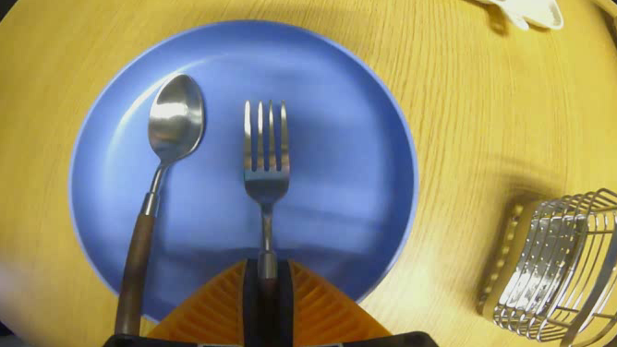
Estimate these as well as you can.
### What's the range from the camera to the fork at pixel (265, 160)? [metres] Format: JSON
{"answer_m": 0.160}

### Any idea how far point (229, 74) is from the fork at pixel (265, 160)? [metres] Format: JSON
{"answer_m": 0.068}

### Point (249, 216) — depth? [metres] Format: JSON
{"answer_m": 0.160}

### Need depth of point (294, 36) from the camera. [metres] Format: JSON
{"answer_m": 0.161}

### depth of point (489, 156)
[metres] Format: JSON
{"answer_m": 0.168}

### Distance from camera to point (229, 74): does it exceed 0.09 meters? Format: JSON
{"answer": true}

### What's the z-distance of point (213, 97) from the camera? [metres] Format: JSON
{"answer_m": 0.170}

